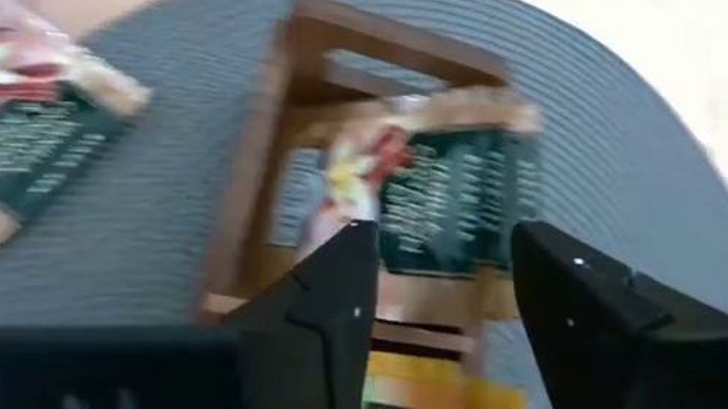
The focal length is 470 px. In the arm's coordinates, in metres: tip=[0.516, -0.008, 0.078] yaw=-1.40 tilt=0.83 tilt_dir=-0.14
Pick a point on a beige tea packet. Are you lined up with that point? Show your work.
Beige tea packet: at (434, 183)
Spot straight below the gripper: (415, 246)
Gap right in the image: about 0.005 m
Gap up in the image: about 0.018 m
Image right, in the arm's axes = (cos(yaw), sin(yaw)) = (cos(-1.40), sin(-1.40)) = (0.170, -0.985)
Image up, in the arm's axes = (-sin(yaw), cos(yaw)) = (0.985, 0.170)
Move = gap right * image right + gap up * image up = 0.005 * (0.170, -0.985) + 0.018 * (0.985, 0.170) = (0.019, -0.002) m
New position = tip + move = (0.516, -0.008) + (0.019, -0.002) = (0.535, -0.010) m
Distance to move = sqrt(0.019^2 + (-0.002)^2) = 0.019 m
Lined up (within 0.02 m)? 0.019 < 0.02, so yes
